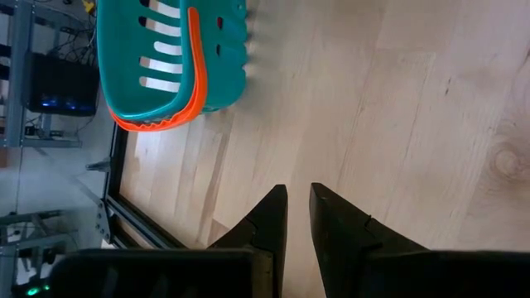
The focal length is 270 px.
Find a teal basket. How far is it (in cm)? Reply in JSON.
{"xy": [129, 42], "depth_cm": 32.6}
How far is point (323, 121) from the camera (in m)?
0.25
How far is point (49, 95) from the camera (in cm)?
229.8
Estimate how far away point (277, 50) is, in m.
0.28
